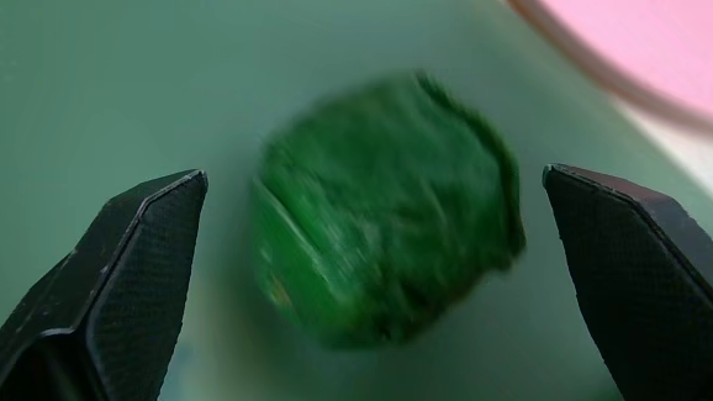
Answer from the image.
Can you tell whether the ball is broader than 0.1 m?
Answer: no
